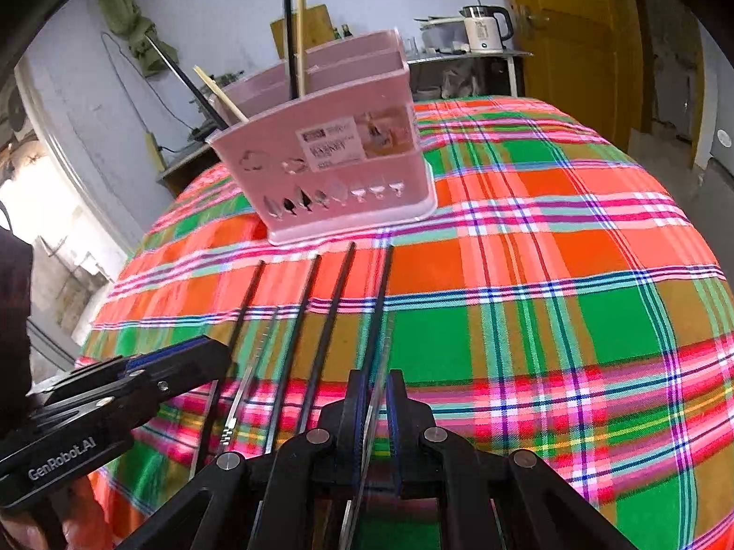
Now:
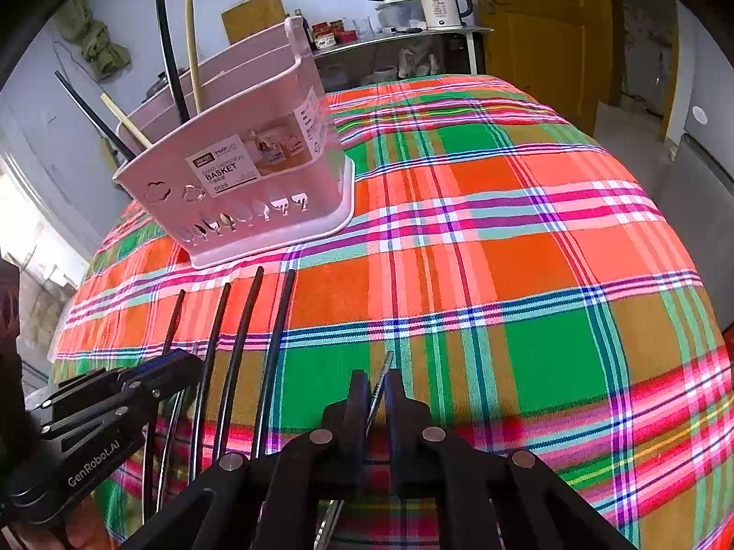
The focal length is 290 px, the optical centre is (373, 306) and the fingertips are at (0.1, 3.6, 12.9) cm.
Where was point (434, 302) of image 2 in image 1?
[520, 276]
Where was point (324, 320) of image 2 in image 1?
[422, 288]
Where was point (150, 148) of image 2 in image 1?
[257, 118]
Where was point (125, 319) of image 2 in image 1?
[187, 289]
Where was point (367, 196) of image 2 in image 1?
[448, 192]
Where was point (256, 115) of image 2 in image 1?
[374, 102]
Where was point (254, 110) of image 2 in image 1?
[370, 97]
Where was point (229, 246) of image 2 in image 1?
[316, 224]
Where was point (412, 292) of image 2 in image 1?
[500, 268]
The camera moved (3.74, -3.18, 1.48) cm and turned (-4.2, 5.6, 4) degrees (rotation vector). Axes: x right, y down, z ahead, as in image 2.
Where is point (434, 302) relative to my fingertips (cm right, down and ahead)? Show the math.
Same point in image 1: (520, 276)
Lens distortion: too large to triangulate
Estimated depth ≈ 14.1 cm
Right of the camera = (x − centre x) × depth / focal length = (434 − 373) × 14.1 / 290 = 3.0 cm
Down from the camera = (y − centre y) × depth / focal length = (302 − 306) × 14.1 / 290 = -0.2 cm
Offset = (right, down, depth) − fingertips = (3.0, -0.2, 14.1) − (0.1, 3.6, 12.9) = (2.9, -3.8, 1.2) cm
Between the fingers? no
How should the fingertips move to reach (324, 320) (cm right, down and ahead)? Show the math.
Same point in image 1: (422, 288)
Lens distortion: small
Corrected for the turn = (422, 288) rotated by (4.2, -5.6, -4) degrees = (391, 264)
Disparity in x = 391 − 324 = 67 px
Pixels from centre = 391 − 373 = 18 px
Depth = (focal length × move right − pixels from centre × move ahead) / disparity = (290 × 3.74 − 18 × 1.48) / 67 = (1084.6 − 26.64) / 67 = 1057.96 / 67 = 15.8 cm
Right of the camera = (x − centre x) × depth / focal length = (324 − 373) × 15.8 / 290 = -2.7 cm
Down from the camera = (y − centre y) × depth / focal length = (320 − 306) × 15.8 / 290 = 0.8 cm
Offset = (right, down, depth) − fingertips = (-2.7, 0.8, 15.8) − (0.1, 3.6, 12.9) = (-2.8, -2.8, 2.9) cm
Between the fingers? no
